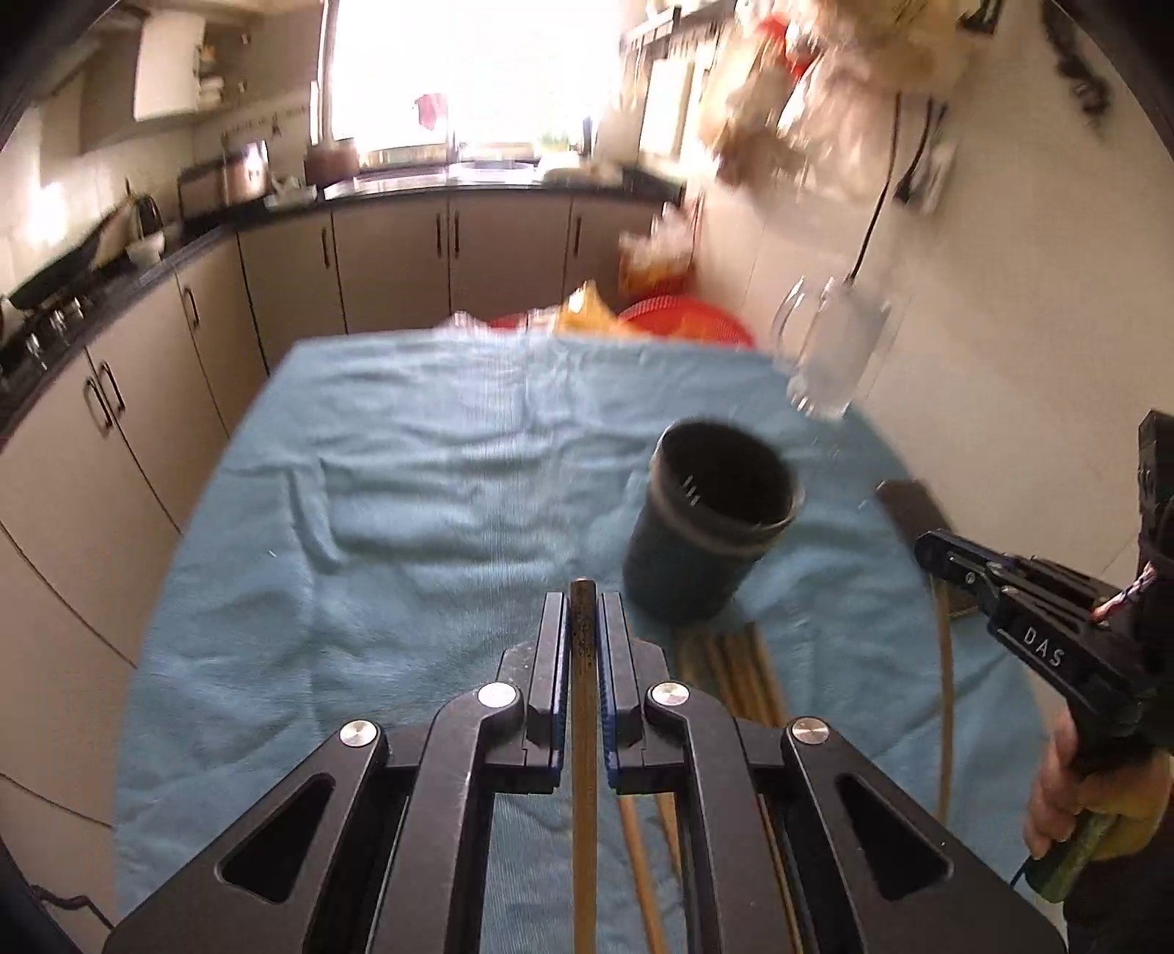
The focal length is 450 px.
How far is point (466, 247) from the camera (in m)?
1.217
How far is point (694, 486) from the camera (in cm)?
26.3
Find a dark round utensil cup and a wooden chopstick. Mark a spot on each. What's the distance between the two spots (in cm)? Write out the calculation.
Dark round utensil cup: at (719, 461), depth ≈ 25.8 cm
Wooden chopstick: at (646, 875), depth ≈ 15.9 cm
Offset in the image plane ≈ 21.1 cm
Depth offset = 25.8 - 15.9 = 9.9 cm
Total distance = sqrt(offset in the image plane^2 + depth offset^2) = sqrt(21.1^2 + 9.9^2) = 23.3 cm
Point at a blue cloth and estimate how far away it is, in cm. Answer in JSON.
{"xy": [389, 518], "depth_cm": 29.8}
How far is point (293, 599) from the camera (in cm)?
23.9
